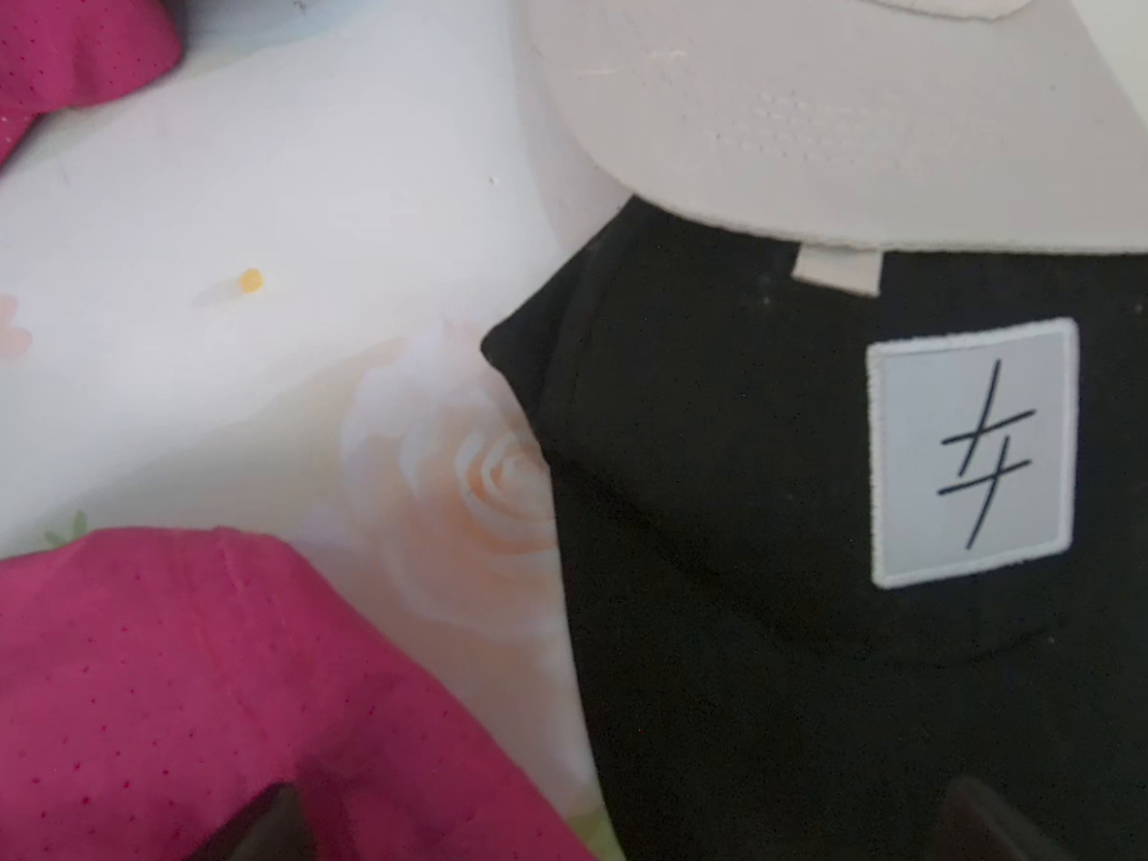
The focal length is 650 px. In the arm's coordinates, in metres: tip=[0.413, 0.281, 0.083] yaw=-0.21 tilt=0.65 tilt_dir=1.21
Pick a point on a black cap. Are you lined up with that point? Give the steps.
Black cap: at (797, 441)
Spot straight below the gripper: (596, 710)
Gap right in the picture ≈ 0.038 m
Gap up in the picture ≈ 0.055 m
Picture right, in the arm's axes = (cos(yaw), sin(yaw)) = (cos(-0.21), sin(-0.21)) = (0.978, -0.208)
Picture up, in the arm's axes = (-sin(yaw), cos(yaw)) = (0.208, 0.978)
Move = gap right · picture right + gap up · picture up = 0.038 · (0.978, -0.208) + 0.055 · (0.208, 0.978) = (0.049, 0.046) m
Goal = tip + move = (0.413, 0.281) + (0.049, 0.046) = (0.462, 0.327) m
Distance to move = √(0.049² + 0.046²) = 0.067 m
Lined up (within 0.02 m)? 0.067 ≥ 0.02, so no
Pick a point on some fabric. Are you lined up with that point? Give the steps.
Fabric: at (118, 680)
Spot straight below the gripper: (596, 710)
Gap right in the picture ≈ -0.072 m
Gap up in the picture ≈ 0.016 m
Picture right, in the arm's axes = (cos(yaw), sin(yaw)) = (cos(-0.21), sin(-0.21)) = (0.978, -0.208)
Picture up, in the arm's axes = (-sin(yaw), cos(yaw)) = (0.208, 0.978)
Move = gap right · picture right + gap up · picture up = -0.072 · (0.978, -0.208) + 0.016 · (0.208, 0.978) = (-0.067, 0.031) m
Goal = tip + move = (0.413, 0.281) + (-0.067, 0.031) = (0.346, 0.312) m
Distance to move = √((-0.067)² + 0.031²) = 0.074 m
Lined up (within 0.02 m)? 0.074 ≥ 0.02, so no
